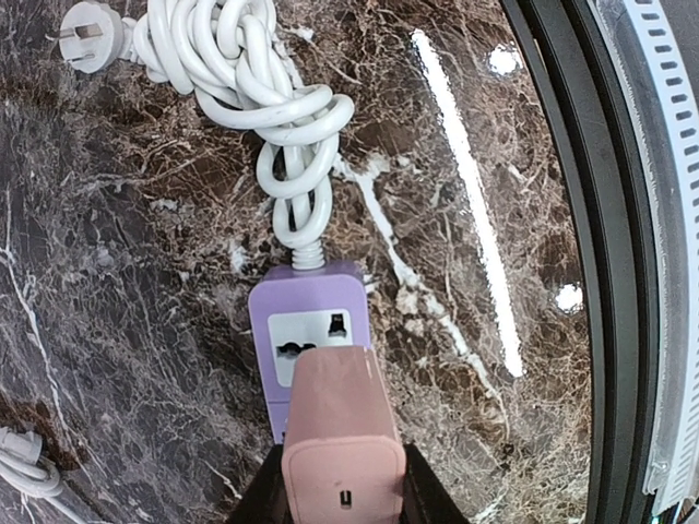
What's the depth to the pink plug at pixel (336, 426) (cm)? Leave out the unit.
7.6
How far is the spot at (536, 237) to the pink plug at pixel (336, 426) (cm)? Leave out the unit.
14.6
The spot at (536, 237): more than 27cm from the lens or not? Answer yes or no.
No
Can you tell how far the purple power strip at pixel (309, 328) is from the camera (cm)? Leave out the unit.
15.1
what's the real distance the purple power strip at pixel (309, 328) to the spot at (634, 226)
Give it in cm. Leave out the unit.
18.8
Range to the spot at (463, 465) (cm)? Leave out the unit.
19.8
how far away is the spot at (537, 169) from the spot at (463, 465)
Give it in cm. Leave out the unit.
17.5
